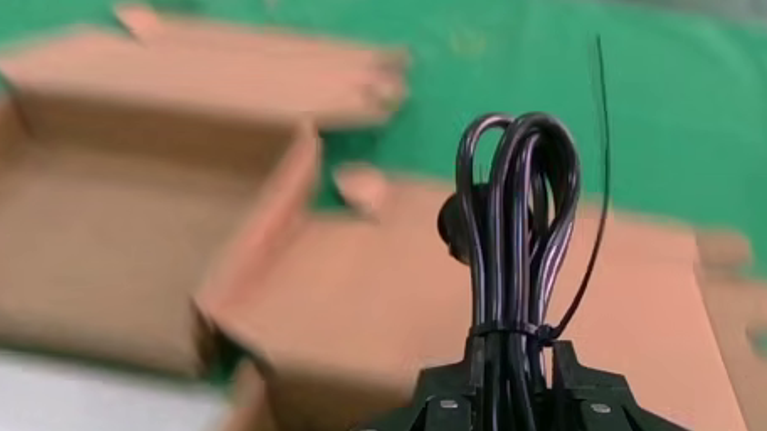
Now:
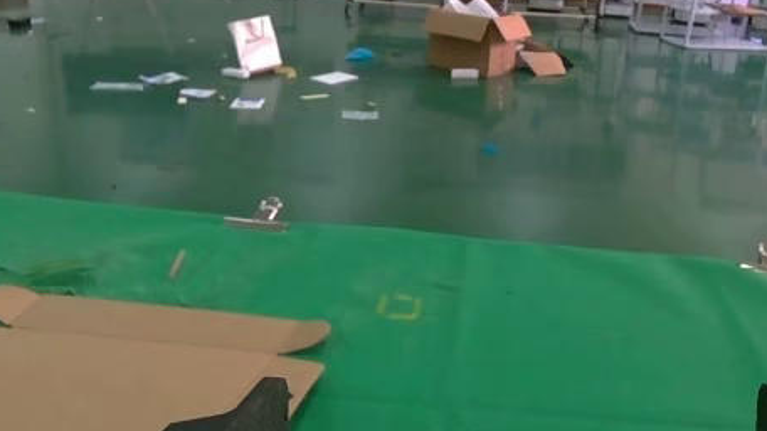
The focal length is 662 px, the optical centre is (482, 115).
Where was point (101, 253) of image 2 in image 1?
out of view
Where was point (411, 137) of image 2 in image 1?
out of view
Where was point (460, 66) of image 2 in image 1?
out of view
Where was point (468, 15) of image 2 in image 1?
out of view
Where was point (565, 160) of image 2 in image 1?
out of view
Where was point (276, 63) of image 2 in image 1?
out of view
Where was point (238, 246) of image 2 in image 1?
out of view
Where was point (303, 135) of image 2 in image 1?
out of view
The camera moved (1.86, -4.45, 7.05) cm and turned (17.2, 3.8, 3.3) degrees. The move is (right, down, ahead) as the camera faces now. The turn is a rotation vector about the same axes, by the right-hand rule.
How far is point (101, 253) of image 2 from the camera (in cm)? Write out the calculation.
Same point in image 1: out of view, so can't triangulate
Estimated depth ≈ 67.2 cm
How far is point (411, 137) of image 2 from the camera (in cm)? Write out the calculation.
Same point in image 1: out of view, so can't triangulate
Estimated depth ≈ 329.4 cm
